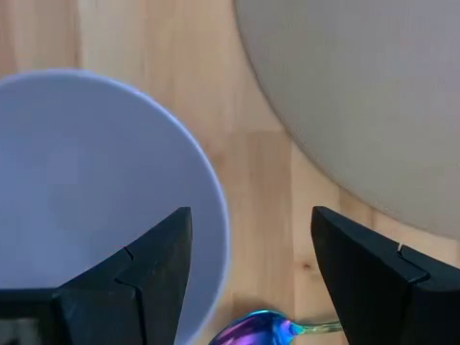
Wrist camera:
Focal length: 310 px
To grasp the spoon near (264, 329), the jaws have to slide right.
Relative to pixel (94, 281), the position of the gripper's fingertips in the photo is higher.
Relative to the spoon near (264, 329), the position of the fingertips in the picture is higher.
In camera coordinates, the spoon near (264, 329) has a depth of 21.3 centimeters.
